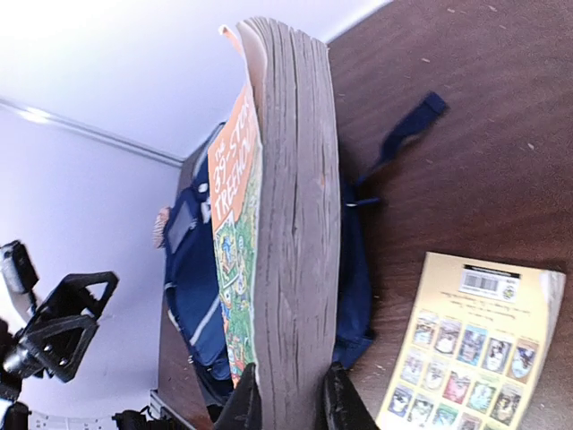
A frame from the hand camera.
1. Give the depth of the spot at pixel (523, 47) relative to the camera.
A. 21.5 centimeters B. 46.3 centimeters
A
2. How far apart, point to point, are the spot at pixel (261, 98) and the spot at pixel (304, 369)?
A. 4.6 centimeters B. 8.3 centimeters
B
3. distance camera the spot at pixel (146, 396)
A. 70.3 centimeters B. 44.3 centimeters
A
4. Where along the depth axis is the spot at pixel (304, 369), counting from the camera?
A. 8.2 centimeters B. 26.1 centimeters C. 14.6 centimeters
A
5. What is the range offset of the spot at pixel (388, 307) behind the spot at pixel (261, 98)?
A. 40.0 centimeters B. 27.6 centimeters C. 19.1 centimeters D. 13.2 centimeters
C
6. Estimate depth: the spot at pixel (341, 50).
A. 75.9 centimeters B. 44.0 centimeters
B
